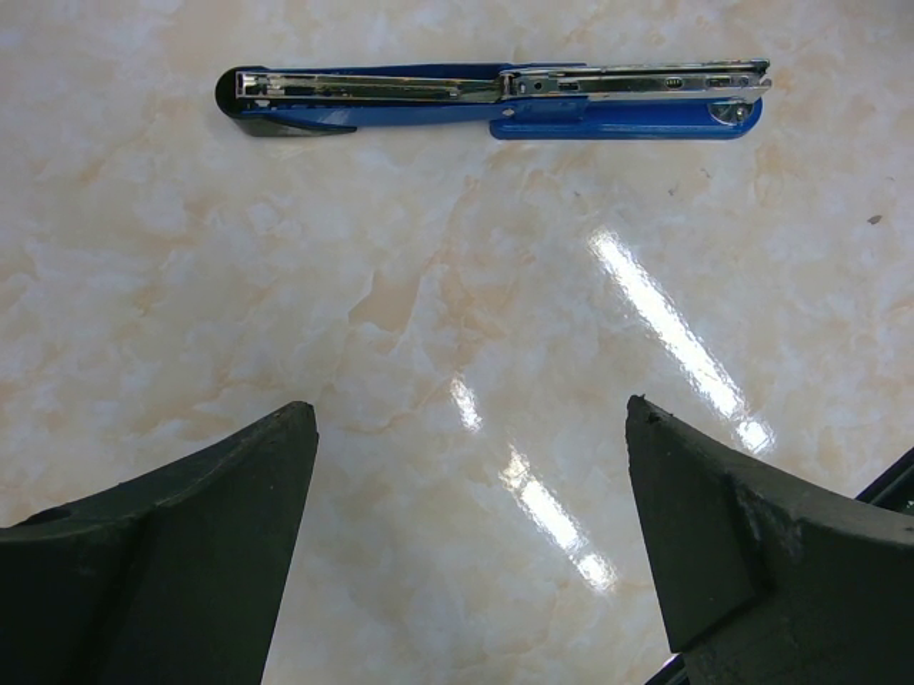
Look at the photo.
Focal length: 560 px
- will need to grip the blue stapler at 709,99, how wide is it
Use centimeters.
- around 3.5 cm
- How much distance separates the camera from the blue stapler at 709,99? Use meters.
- around 0.292 m
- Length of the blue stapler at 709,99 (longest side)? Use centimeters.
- around 27.8 cm
